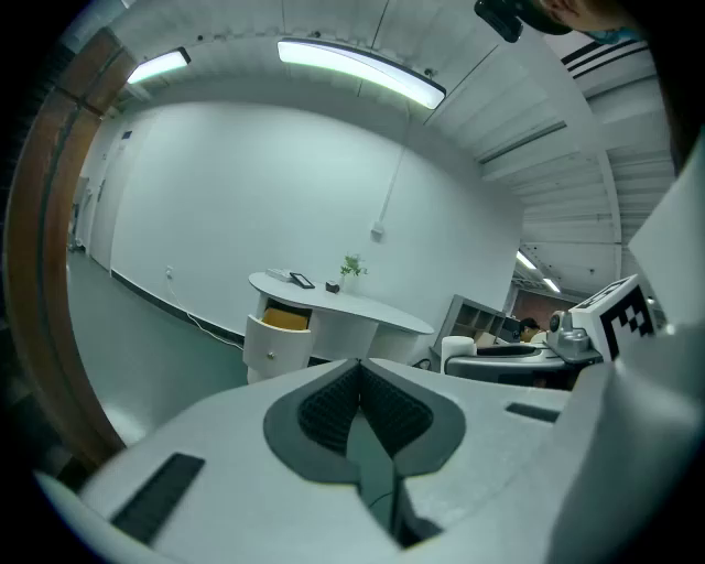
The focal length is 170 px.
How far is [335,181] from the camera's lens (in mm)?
1227

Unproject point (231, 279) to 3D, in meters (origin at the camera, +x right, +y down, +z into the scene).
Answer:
(-1.023, -0.003, 1.197)

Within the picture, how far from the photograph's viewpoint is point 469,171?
56.41 inches

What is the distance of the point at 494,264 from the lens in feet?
5.46

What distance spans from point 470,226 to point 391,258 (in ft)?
3.29

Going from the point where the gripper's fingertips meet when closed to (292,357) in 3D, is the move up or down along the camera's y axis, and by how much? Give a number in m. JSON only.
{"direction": "down", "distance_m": 0.253}

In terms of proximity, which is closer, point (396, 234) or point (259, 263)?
point (259, 263)

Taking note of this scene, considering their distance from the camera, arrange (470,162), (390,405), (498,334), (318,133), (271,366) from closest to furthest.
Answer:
(390,405) < (271,366) < (318,133) < (470,162) < (498,334)

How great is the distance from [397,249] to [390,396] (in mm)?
1416

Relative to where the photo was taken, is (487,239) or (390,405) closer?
(390,405)

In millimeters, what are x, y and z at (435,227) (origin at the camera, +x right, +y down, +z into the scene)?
(759, -493, 1443)

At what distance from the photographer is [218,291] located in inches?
46.83

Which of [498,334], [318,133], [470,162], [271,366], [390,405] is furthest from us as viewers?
[498,334]

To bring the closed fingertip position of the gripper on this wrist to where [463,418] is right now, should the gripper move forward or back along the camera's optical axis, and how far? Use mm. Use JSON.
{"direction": "back", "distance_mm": 68}

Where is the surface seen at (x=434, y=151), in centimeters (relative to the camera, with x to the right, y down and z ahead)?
(79.5, -128.7, 132.9)

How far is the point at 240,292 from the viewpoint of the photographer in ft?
4.03

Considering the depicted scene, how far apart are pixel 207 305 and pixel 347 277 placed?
1288mm

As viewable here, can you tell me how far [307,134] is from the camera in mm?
1116

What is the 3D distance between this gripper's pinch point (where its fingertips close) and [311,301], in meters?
0.74

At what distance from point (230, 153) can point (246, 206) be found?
21.41 inches

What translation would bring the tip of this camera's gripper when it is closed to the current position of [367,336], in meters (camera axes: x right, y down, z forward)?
(0.101, 0.456, 1.325)

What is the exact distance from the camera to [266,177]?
3.681ft

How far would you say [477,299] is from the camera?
1676 millimetres

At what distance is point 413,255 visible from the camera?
1440 mm

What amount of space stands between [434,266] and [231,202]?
6.147 feet

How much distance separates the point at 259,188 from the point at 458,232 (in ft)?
6.15

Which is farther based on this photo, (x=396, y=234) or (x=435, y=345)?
(x=435, y=345)
